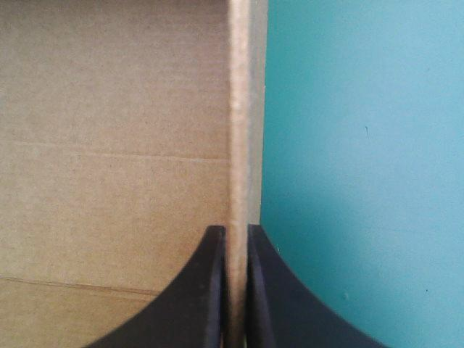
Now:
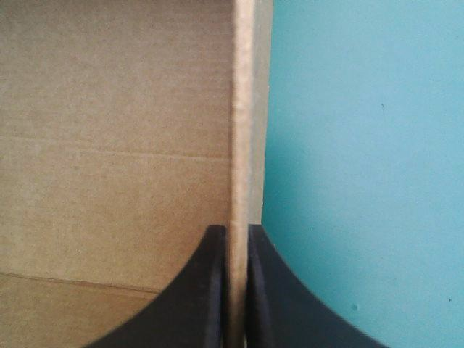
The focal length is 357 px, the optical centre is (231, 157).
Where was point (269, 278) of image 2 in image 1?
on the gripper
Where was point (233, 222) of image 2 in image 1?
moved
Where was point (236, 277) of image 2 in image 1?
moved
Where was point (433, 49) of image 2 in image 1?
[403, 77]
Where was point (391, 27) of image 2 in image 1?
[367, 62]
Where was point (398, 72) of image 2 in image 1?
[373, 97]
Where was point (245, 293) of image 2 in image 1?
on the gripper
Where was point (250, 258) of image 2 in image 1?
on the gripper
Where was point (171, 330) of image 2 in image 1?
on the gripper
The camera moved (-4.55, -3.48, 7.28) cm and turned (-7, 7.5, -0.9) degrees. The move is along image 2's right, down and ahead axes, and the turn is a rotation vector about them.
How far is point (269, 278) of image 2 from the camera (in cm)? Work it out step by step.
Match in image 1: it moves with the camera, so can't triangulate
Estimated depth ~ 8.6 cm
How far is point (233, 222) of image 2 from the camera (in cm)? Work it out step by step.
Match in image 1: it moved, so can't triangulate
Estimated depth ~ 9.7 cm
